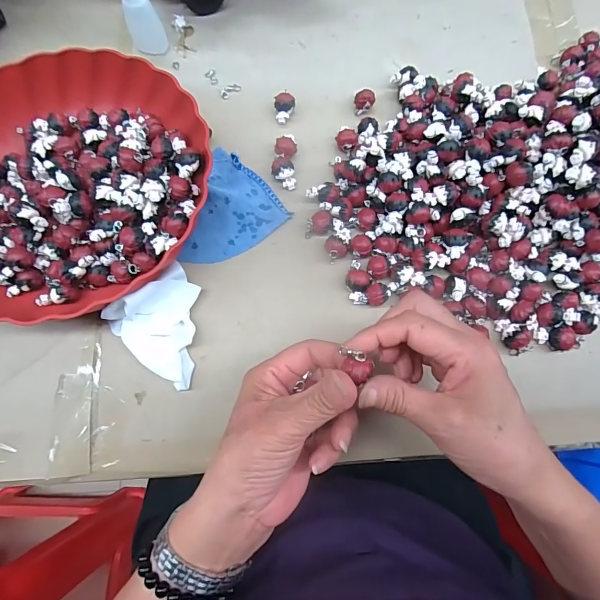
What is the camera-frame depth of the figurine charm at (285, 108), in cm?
36.6
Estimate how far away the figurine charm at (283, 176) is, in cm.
33.9
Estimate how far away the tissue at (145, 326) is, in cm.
28.8
